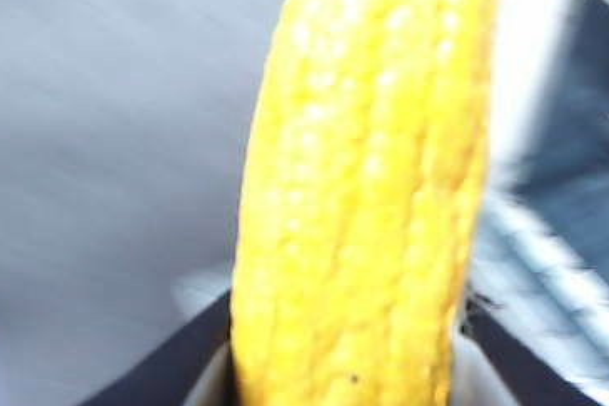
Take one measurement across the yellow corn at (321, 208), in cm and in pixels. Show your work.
Actual size ≈ 3.3 cm
Endpoints: (240, 199), (472, 226)
Size in the image = √((472 - 240)² + (226 - 199)²) = 234 px
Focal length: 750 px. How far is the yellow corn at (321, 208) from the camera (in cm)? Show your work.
Distance from the camera = focal length × actual size / size in the image = 750 × 3.3 / 234 = 10.6 cm
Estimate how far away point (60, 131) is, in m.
0.491
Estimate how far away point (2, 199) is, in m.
0.449
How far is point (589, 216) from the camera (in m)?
0.415
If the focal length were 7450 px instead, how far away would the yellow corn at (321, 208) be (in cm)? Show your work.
Distance from the camera = focal length × actual size / size in the image = 7450 × 3.3 / 234 = 105.1 cm
